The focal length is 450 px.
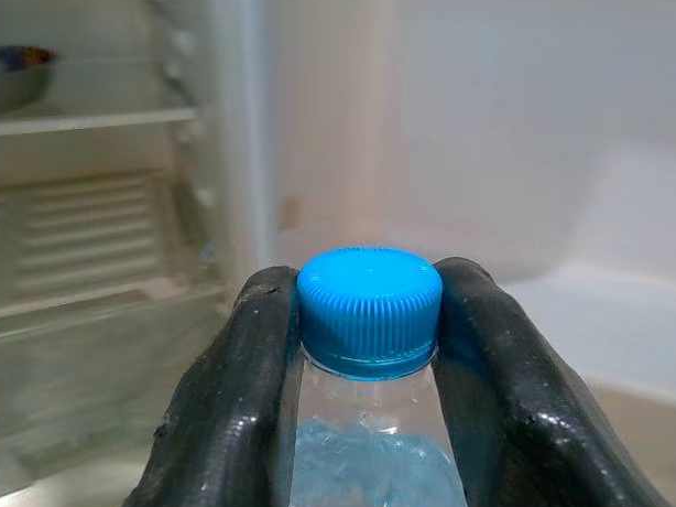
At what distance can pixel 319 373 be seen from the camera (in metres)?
0.084

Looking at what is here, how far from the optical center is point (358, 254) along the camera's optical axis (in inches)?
3.83

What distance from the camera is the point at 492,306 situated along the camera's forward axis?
0.242 feet

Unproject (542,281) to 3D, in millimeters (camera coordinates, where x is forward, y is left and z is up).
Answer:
(233, -108, -15)

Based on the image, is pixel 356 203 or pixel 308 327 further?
pixel 356 203

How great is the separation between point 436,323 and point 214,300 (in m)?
0.419

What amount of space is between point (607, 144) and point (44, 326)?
0.467 metres

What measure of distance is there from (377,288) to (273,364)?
26 mm

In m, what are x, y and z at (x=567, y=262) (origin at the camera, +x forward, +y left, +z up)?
(0.234, -0.122, -0.005)

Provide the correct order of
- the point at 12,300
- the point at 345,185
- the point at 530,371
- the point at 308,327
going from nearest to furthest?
the point at 530,371 → the point at 308,327 → the point at 345,185 → the point at 12,300

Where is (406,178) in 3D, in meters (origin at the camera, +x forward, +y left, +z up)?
(0.233, -0.036, 0.040)

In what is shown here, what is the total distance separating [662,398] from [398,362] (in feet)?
0.552

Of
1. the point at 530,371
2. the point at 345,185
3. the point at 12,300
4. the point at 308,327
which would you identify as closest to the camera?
the point at 530,371

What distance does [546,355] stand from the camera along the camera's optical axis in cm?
6.4

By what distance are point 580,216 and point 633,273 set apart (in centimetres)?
4.3

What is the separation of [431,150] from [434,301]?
156 mm

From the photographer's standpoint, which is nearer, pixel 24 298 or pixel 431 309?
pixel 431 309

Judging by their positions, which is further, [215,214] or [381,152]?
[215,214]

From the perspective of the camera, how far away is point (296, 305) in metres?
0.082

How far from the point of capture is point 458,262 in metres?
0.093

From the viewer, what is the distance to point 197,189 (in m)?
0.489

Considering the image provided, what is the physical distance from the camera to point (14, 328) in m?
0.399

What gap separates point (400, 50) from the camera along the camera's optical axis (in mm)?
199
